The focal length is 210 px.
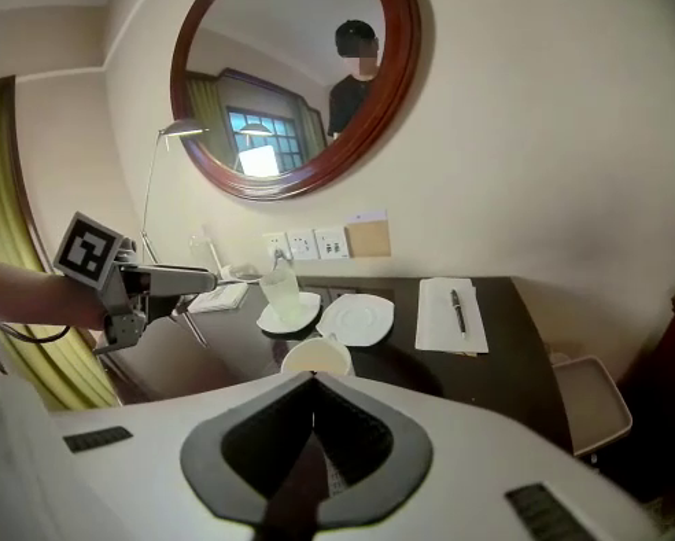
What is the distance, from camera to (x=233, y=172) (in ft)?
1.77

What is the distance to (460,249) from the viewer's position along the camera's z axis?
1.461ft

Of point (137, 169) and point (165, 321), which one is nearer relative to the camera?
point (165, 321)

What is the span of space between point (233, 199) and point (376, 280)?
1.702ft

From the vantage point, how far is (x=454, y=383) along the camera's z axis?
0.25 metres

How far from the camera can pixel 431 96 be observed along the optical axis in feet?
1.05

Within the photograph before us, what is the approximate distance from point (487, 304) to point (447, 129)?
1.143 feet

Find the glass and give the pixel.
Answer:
[280, 282]

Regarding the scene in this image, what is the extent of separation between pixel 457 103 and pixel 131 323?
0.62 m

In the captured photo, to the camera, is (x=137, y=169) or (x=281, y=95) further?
(x=137, y=169)

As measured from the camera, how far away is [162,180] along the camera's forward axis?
2.293 ft

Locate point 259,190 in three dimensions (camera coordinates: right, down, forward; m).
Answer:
(-0.215, -0.226, 0.529)

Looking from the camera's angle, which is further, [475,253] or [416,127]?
[475,253]

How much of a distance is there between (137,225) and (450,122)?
1.55 meters

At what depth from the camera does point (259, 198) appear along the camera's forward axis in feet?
1.78

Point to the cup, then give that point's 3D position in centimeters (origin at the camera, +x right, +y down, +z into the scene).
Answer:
(313,356), at (-2.9, 11.0, 25.2)

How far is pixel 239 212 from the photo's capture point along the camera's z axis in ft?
2.05

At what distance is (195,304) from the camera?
558 mm

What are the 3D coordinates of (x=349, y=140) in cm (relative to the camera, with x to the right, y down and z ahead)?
(3.0, -27.5, 39.6)
